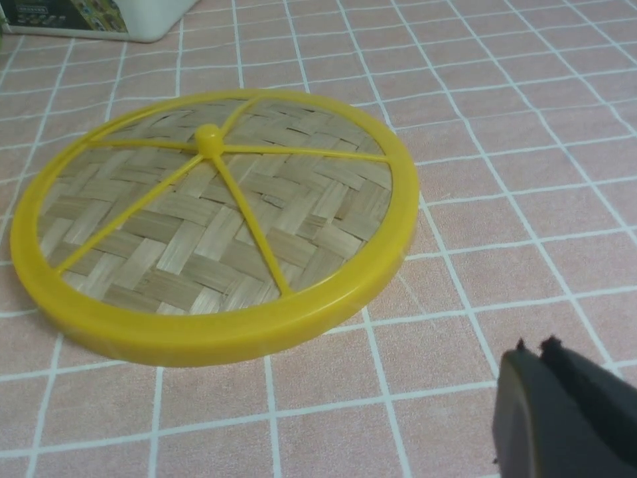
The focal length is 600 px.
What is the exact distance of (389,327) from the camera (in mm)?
288

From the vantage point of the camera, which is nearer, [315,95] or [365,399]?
[365,399]

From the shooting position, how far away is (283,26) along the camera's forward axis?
1.780 ft

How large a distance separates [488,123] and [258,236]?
0.661 ft

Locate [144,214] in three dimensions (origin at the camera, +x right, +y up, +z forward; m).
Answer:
(-0.089, 0.013, 0.307)

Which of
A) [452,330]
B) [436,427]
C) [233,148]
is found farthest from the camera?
[233,148]

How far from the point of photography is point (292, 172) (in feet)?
1.060

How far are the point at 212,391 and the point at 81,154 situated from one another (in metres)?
0.185

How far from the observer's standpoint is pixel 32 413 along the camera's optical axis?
0.856 feet

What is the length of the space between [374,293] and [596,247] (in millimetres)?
122

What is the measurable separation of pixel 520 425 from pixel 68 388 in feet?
0.768

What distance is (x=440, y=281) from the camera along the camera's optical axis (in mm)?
308

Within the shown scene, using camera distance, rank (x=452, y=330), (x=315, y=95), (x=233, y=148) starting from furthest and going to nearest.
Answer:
(x=315, y=95)
(x=233, y=148)
(x=452, y=330)

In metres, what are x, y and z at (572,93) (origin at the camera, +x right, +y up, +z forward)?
(0.179, 0.103, 0.433)

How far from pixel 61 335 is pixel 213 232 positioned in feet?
0.296

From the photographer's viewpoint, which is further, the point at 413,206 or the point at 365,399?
the point at 413,206

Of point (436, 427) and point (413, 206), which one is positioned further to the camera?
point (413, 206)

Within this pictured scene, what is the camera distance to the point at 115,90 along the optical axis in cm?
47.1

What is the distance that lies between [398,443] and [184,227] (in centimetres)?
14.3

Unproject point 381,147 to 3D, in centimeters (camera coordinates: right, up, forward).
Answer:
(3.7, 5.4, 35.7)

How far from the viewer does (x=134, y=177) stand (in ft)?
1.080

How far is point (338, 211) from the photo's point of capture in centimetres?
30.6

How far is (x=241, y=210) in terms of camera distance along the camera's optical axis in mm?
301
